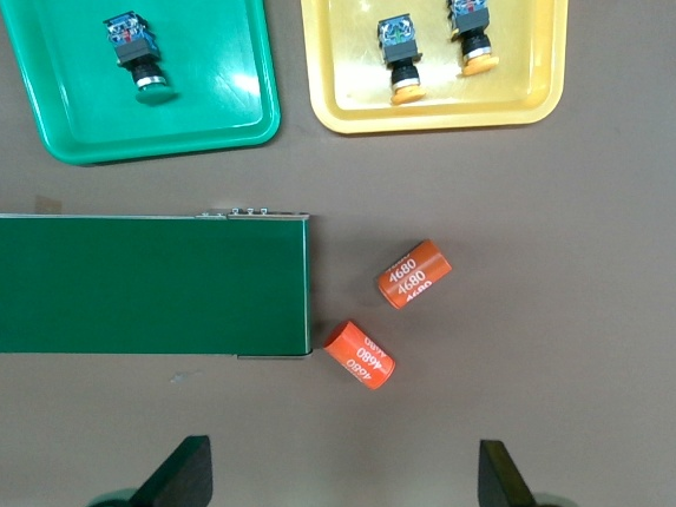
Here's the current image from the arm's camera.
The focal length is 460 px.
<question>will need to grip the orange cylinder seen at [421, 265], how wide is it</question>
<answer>Side to side, the width of the orange cylinder seen at [421, 265] is about 45 mm.</answer>
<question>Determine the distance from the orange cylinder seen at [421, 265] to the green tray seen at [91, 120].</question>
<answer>The distance of the orange cylinder seen at [421, 265] from the green tray seen at [91, 120] is about 397 mm.</answer>
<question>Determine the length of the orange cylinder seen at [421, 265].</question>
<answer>The estimated length of the orange cylinder seen at [421, 265] is 79 mm.</answer>
